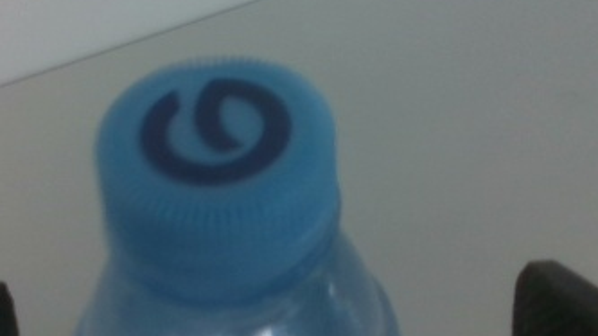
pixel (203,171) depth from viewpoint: 32.8 centimetres.
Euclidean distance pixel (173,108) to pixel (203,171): 4.1 centimetres.
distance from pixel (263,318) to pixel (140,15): 17.4 centimetres.
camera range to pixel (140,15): 38.2 centimetres.
